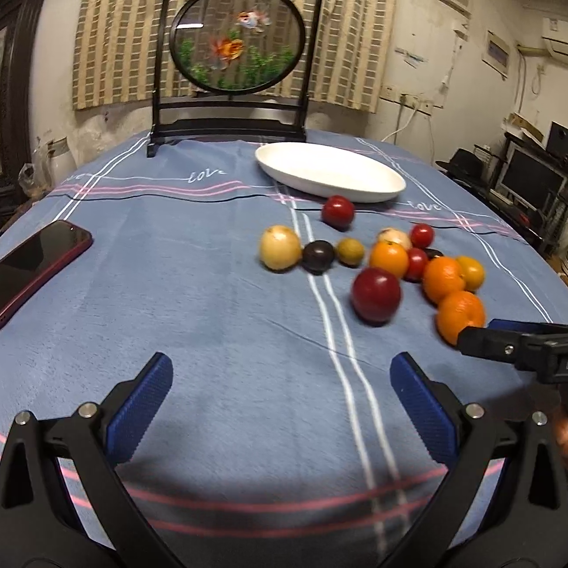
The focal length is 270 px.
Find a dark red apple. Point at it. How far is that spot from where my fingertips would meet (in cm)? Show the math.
Where the fingertips would meet: pixel (280, 347), depth ≈ 13.1 cm
Dark red apple: pixel (376, 294), depth ≈ 18.1 cm
Forward = object depth − fingertip depth = 18.1 − 13.1 = 5.0 cm
Right of the fingertips ≈ 6.8 cm
Down from the fingertips ≈ -2.3 cm
Total distance = √(forward² + right² + down²) = √(5.0² + 6.8² + (-2.3)²) = 8.7 cm
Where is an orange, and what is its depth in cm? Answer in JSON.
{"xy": [461, 310], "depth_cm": 17.3}
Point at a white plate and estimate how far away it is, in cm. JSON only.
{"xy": [320, 170], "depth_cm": 45.0}
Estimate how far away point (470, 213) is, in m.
0.416
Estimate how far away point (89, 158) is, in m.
1.029
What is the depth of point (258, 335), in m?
0.173
